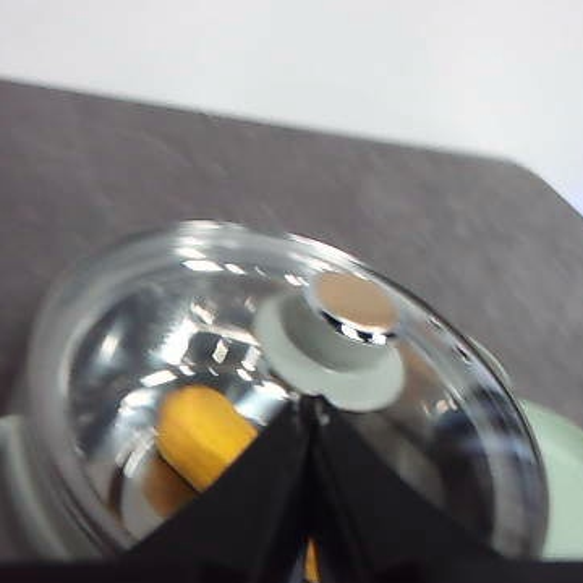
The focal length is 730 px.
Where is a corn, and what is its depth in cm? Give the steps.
Pixel: (203, 433)
Edge pixels: (167, 461), (227, 401)
Size in pixels = sqrt((227 - 167)^2 + (461 - 401)^2) = 85 px
Real size ≈ 4.2 cm
Depth = focal length * real size / size in pixels = 730 * 4.2 / 85 = 36.1 cm
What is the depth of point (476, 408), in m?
0.39
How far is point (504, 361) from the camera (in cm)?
66.7
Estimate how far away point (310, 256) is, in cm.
42.3
